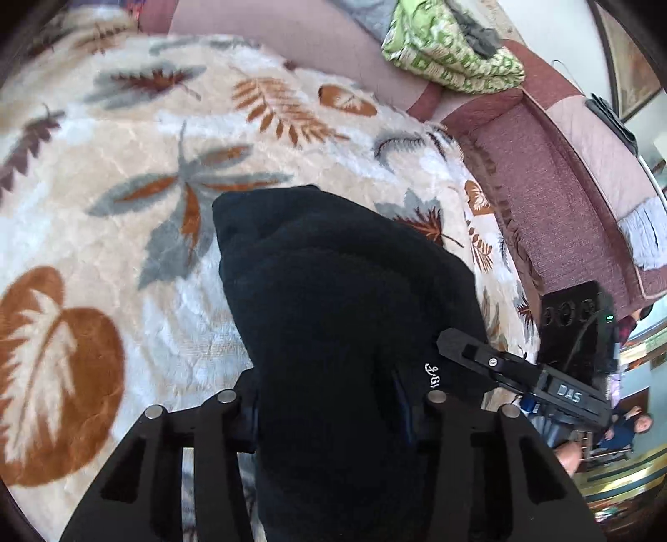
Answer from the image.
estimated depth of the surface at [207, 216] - 16.4 centimetres.
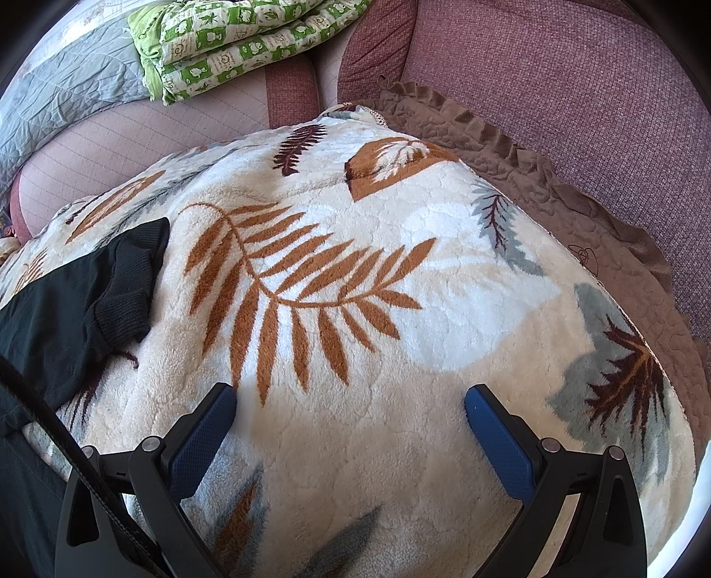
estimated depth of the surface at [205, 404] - 8.4 centimetres.
